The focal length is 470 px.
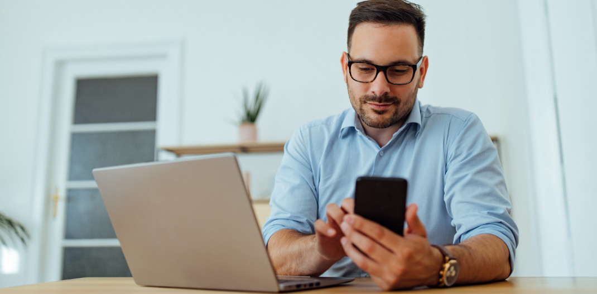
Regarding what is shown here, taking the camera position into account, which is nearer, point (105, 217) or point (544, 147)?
point (544, 147)

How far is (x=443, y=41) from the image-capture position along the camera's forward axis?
3098 millimetres

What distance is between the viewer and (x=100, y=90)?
3.55 m

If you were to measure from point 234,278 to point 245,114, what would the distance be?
8.11 ft

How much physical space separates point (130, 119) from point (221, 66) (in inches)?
31.1

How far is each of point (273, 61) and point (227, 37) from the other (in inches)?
15.7

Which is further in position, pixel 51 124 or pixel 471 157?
pixel 51 124

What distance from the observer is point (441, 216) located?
125 cm

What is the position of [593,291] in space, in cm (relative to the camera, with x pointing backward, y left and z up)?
(-72, -46, -22)

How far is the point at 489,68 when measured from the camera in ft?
9.75

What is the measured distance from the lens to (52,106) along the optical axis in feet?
11.6

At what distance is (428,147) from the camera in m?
1.29

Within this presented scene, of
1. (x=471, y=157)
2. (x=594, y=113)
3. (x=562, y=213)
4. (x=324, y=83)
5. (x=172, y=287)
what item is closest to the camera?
(x=172, y=287)

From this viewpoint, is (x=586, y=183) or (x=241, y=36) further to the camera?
(x=241, y=36)

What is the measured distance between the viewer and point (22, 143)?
11.4 feet

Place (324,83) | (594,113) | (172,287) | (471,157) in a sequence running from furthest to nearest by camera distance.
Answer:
(324,83) > (594,113) > (471,157) > (172,287)

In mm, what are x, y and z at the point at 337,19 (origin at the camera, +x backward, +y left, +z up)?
(-3285, -277, 894)

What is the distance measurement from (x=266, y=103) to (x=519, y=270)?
1.91 meters

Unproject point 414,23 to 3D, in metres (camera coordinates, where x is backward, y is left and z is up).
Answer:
(-1.31, -0.33, 0.35)

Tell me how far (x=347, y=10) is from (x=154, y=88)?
1.53m

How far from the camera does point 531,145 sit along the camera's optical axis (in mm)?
2508

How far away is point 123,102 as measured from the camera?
350 centimetres

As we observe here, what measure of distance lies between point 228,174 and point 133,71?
122 inches
